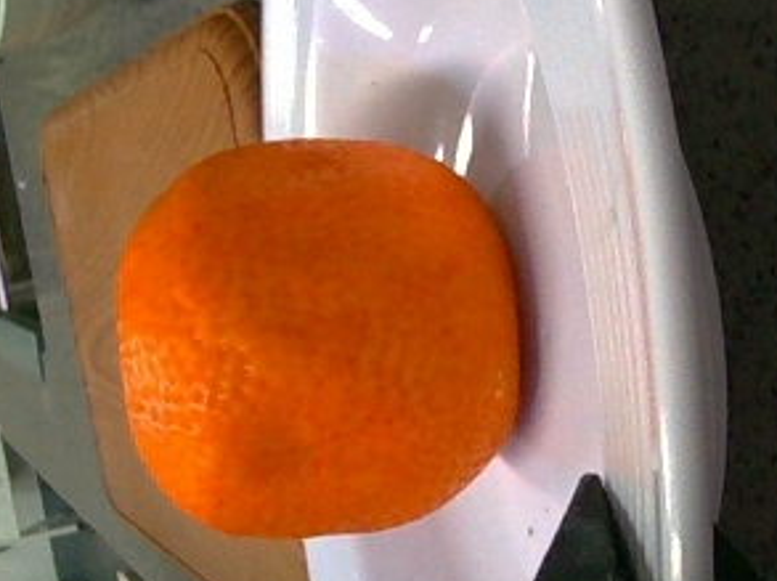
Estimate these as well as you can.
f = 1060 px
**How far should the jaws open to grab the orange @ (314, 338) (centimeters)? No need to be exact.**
Best guess: 6cm.

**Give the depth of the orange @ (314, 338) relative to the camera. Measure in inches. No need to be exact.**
It's about 6in away.

